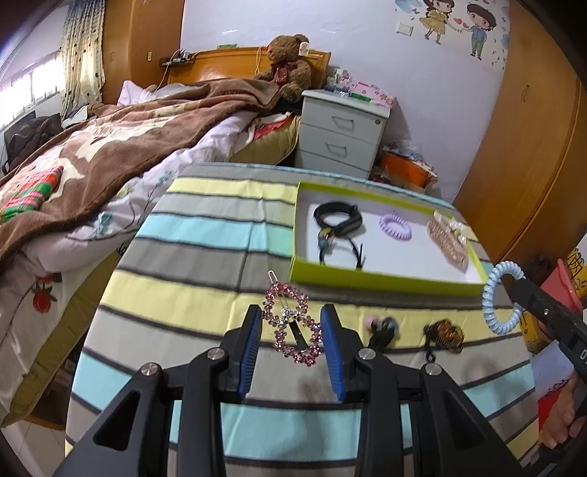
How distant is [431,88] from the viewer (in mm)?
869

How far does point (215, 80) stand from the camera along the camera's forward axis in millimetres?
1254

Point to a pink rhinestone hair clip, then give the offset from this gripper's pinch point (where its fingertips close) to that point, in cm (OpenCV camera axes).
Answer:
(294,327), offset (0.2, 0.8, -0.6)

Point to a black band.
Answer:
[339, 218]

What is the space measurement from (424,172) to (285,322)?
1.29m

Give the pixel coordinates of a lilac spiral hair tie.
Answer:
(394, 226)

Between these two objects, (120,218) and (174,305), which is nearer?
(174,305)

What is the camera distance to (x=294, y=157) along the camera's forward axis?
109.6cm

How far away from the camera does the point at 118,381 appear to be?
12.9cm

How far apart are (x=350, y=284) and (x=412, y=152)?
1258 mm

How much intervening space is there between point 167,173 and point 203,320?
0.43m

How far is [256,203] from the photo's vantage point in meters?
0.31

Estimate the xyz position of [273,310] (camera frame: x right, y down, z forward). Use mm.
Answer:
(-10, 34, 131)

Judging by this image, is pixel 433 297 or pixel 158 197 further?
pixel 158 197

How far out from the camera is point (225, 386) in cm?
6.5

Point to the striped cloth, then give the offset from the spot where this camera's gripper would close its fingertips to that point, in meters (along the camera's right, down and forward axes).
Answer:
[206, 242], offset (-0.098, -0.046, 0.120)

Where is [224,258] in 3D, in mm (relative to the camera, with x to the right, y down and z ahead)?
(-72, 6, 240)

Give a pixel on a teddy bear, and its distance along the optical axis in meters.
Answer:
(288,64), 0.885 meters

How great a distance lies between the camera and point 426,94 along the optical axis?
0.91m

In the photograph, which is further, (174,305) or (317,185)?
(317,185)

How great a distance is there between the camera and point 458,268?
0.28m

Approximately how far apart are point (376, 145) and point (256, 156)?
1.754ft

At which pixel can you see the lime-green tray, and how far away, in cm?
[382, 281], 21.7 cm
